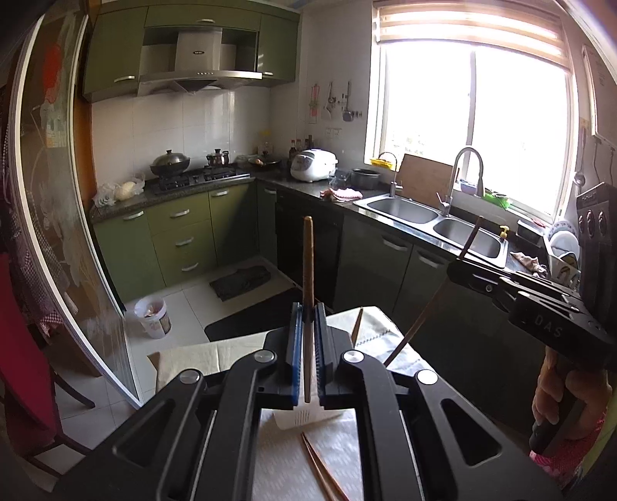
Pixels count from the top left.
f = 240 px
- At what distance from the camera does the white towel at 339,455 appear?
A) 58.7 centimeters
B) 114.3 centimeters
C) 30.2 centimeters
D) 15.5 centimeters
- C
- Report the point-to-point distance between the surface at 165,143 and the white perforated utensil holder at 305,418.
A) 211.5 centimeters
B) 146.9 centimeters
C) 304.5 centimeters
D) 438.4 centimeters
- A
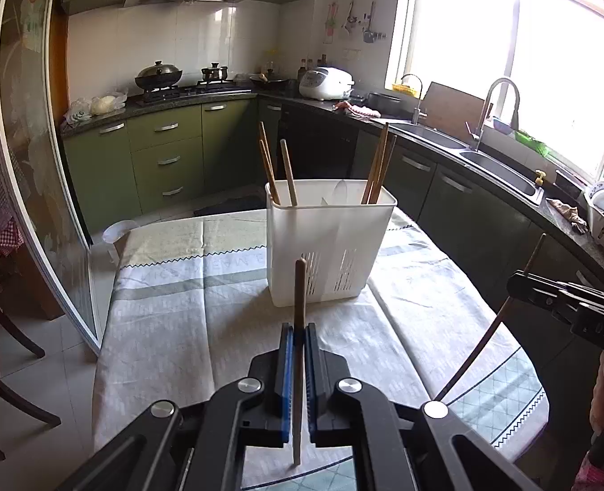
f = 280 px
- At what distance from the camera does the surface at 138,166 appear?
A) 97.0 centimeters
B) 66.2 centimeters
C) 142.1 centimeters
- C
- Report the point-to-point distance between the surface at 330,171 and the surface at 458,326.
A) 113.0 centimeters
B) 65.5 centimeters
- A
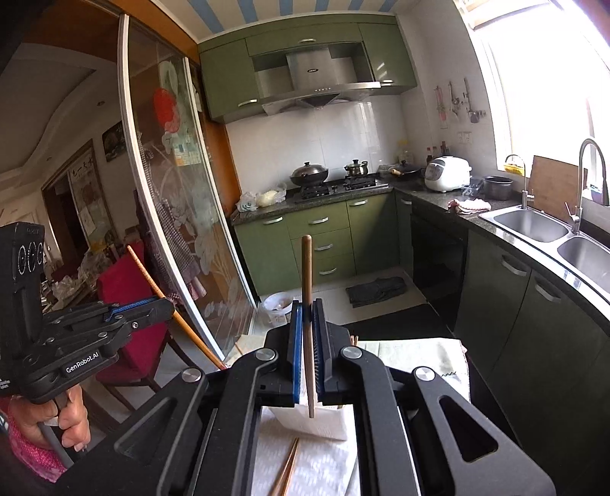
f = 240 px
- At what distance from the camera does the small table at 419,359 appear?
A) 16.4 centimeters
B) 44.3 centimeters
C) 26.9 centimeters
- B
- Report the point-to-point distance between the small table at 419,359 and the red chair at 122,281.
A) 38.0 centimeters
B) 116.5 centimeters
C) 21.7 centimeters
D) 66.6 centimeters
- B
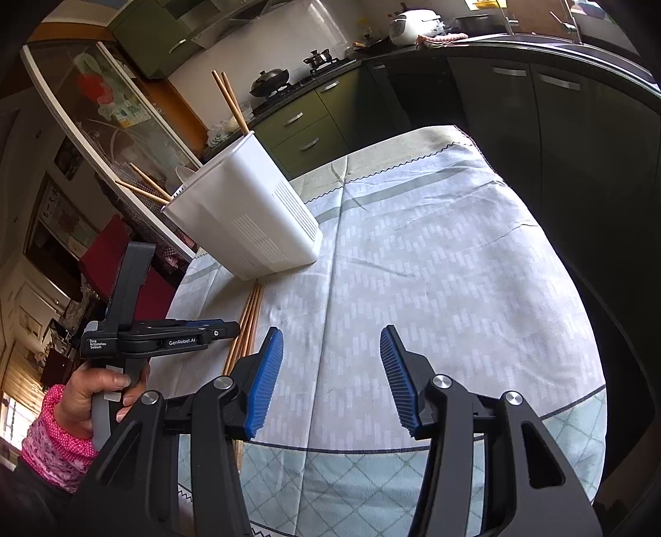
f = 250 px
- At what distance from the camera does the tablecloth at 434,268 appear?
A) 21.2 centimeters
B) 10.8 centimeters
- A
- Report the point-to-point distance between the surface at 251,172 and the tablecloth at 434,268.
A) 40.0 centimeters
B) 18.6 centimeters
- B
